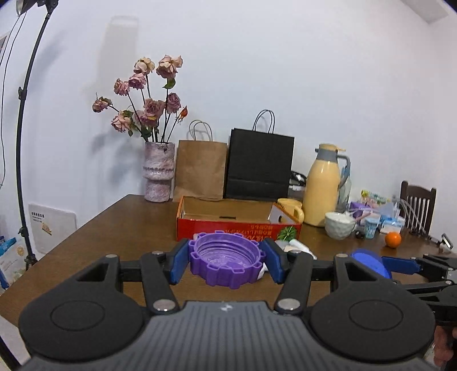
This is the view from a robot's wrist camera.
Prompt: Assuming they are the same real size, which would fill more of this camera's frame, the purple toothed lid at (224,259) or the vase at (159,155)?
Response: The purple toothed lid.

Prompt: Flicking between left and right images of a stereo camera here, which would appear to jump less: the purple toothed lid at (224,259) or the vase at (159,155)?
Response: The vase.

